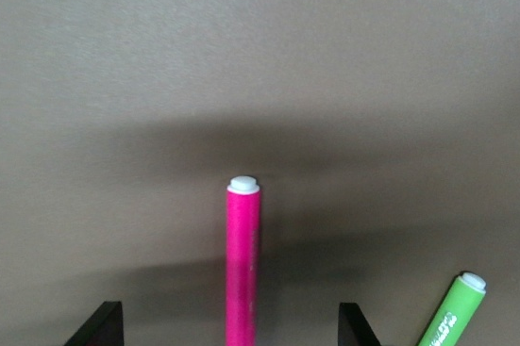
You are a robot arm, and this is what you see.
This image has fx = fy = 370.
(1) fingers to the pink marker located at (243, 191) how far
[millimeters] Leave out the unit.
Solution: 54
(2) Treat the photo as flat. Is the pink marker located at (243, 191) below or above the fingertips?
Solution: above
